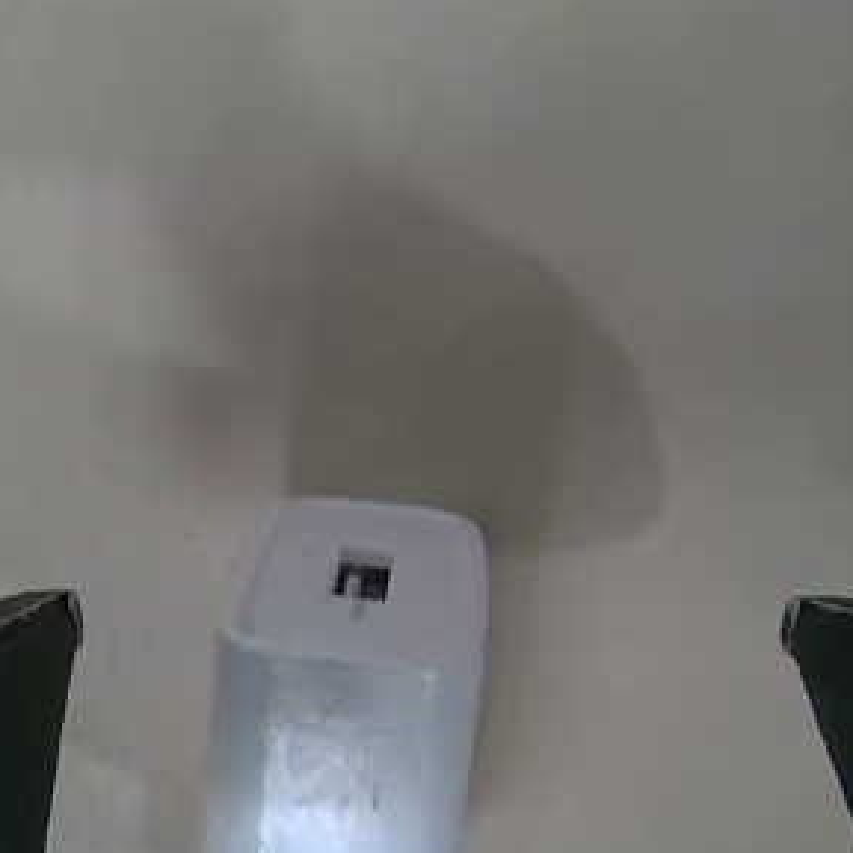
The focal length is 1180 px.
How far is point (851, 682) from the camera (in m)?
0.096
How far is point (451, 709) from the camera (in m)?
0.105
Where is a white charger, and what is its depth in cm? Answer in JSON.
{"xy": [336, 804], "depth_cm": 10.6}
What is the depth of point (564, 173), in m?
0.112
